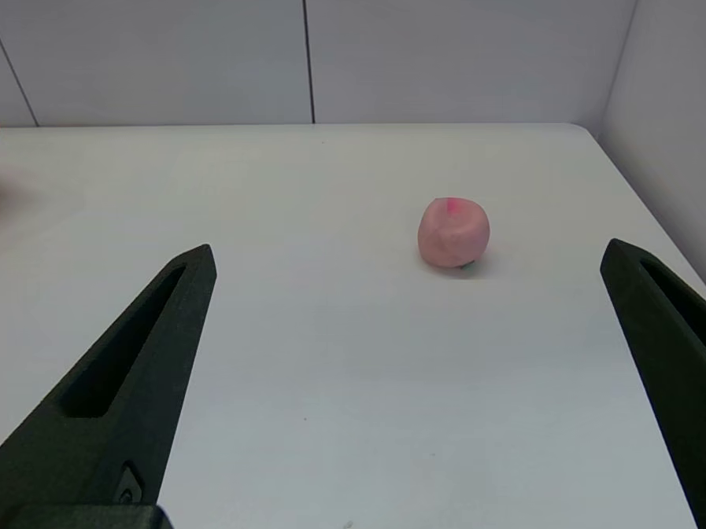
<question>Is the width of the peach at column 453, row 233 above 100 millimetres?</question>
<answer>No</answer>
